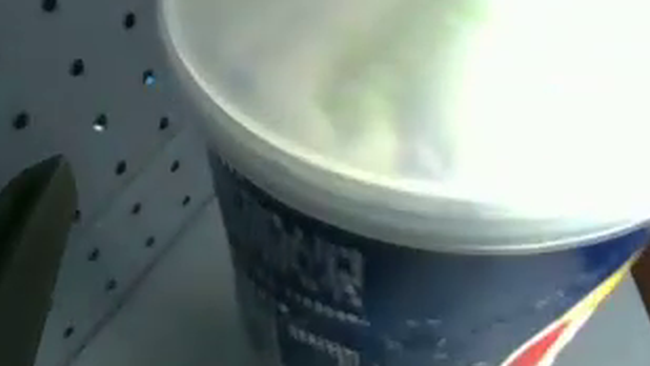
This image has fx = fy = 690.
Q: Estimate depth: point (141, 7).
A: 24.1 cm
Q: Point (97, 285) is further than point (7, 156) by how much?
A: 5.9 cm
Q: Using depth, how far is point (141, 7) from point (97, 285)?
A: 11.1 cm
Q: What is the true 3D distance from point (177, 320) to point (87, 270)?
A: 4.4 cm
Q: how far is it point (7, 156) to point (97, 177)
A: 4.3 cm
